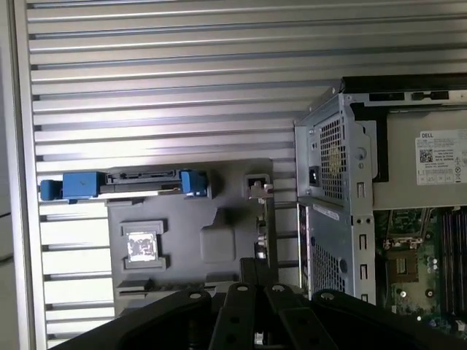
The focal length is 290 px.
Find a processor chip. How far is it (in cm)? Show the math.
Position in the image: (141, 243)
Edges: (127, 246), (156, 246)
Size in the image = 156 − 127 = 29 px
Real size ≈ 3.7 cm
Depth = focal length × real size / size in the image = 290 × 3.7 / 29 = 37.0 cm
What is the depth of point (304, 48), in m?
0.377
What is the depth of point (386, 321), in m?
0.089
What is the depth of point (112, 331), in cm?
8.3
